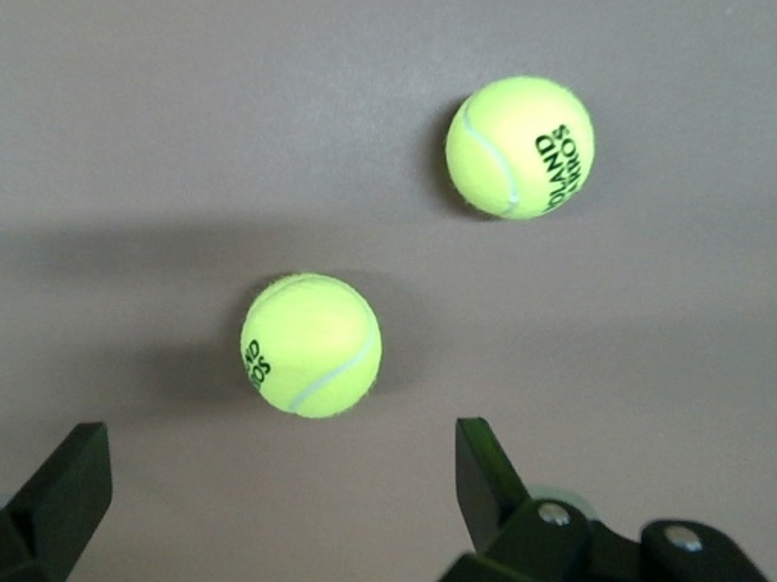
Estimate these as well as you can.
[INFO] fingertip approach offset of the yellow-green tennis ball @ column 310, row 337: 10.0 cm
